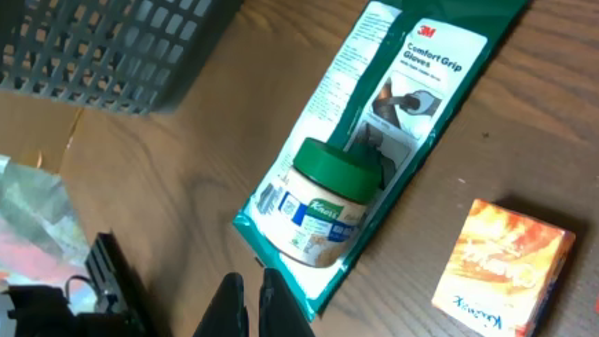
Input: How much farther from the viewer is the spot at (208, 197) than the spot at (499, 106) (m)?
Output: 0.208 m.
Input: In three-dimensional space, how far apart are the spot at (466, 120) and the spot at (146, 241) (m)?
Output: 0.454 m.
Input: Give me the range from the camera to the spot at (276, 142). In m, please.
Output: 0.474 m.
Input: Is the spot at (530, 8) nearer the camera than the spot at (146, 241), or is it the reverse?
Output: The spot at (530, 8).
